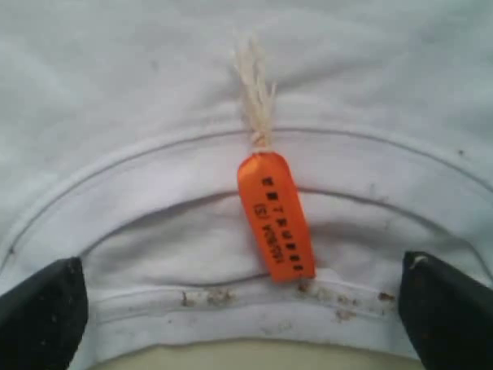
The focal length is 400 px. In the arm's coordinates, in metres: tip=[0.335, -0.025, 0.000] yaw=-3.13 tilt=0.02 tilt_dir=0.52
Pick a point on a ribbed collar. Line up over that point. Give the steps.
Ribbed collar: at (182, 306)
Spot straight below the gripper: (243, 270)
Error right in the picture ~ -0.020 m
Error up in the picture ~ -0.016 m
Picture right, in the arm's axes = (cos(yaw), sin(yaw)) = (cos(-3.13), sin(-3.13)) = (-1.000, -0.012)
Picture up, in the arm's axes = (-sin(yaw), cos(yaw)) = (0.012, -1.000)
Move = error right * picture right + error up * picture up = -0.020 * (-1.000, -0.012) + (-0.016) * (0.012, -1.000) = (0.020, 0.016) m
Goal = tip + move = (0.335, -0.025) + (0.020, 0.016) = (0.355, -0.009) m
Length of the move = sqrt(0.020**2 + 0.016**2) = 0.026 m
Already lined up (within 0.02 m)? 0.026 >= 0.02, so no
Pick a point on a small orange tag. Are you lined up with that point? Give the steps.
Small orange tag: at (276, 216)
Spot straight below the gripper: (243, 270)
Error right in the picture ~ 0.009 m
Error up in the picture ~ 0.024 m
Picture right, in the arm's axes = (cos(yaw), sin(yaw)) = (cos(-3.13), sin(-3.13)) = (-1.000, -0.012)
Picture up, in the arm's axes = (-sin(yaw), cos(yaw)) = (0.012, -1.000)
Move = error right * picture right + error up * picture up = 0.009 * (-1.000, -0.012) + 0.024 * (0.012, -1.000) = (-0.009, -0.024) m
Goal = tip + move = (0.335, -0.025) + (-0.009, -0.024) = (0.326, -0.049) m
Length of the move = sqrt((-0.009)**2 + (-0.024)**2) = 0.026 m
Lined up (within 0.02 m)? 0.026 >= 0.02, so no
